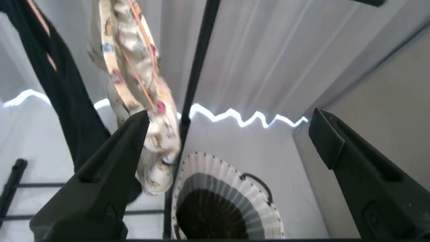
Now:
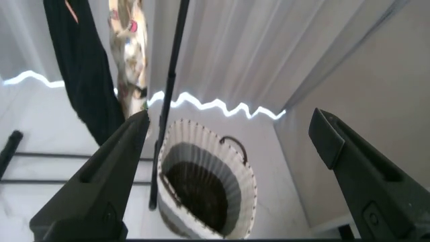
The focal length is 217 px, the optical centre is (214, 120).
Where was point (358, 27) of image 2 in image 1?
[398, 30]
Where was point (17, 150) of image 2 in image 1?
[21, 182]
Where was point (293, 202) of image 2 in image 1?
[316, 222]
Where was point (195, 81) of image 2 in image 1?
[208, 93]
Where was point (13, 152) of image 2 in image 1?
[17, 185]
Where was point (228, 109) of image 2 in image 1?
[243, 120]
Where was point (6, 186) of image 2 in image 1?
[11, 223]
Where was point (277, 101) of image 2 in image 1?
[297, 109]
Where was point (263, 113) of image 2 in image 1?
[280, 121]
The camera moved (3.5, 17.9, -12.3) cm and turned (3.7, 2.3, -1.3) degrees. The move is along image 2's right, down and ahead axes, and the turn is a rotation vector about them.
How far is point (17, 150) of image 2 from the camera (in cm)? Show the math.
Match in image 1: (21, 182)
Lens distortion: too large to triangulate
Depth by eye: about 107.0 cm
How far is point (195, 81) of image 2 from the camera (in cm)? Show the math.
Match in image 1: (208, 93)
Lens distortion: small
Corrected for the turn = (208, 93) rotated by (-3.7, -2.3, 1.3) degrees = (200, 107)
Disparity in y = 107 - 81 = 26 px
Pixels from centre = 107 - 120 = -13 px
Depth = (focal length * move down - pixels from centre * move ahead) / disparity = (217 * 17.9 - (-13) * (-12.3)) / 26 = (3884.3 - 159.9) / 26 = 3724.4 / 26 = 143.2 cm
